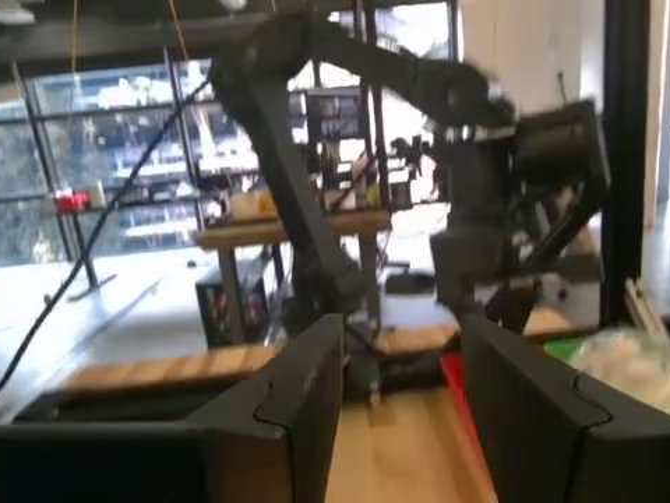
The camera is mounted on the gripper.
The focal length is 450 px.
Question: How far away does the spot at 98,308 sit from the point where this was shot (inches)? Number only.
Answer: 144

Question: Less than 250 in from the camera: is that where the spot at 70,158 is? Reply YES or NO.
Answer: YES.

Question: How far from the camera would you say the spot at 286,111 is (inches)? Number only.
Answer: 20

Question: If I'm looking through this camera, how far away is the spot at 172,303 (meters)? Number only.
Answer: 3.55

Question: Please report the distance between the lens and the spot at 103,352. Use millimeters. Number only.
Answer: 2810

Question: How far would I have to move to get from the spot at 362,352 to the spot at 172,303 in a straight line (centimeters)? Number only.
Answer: 327

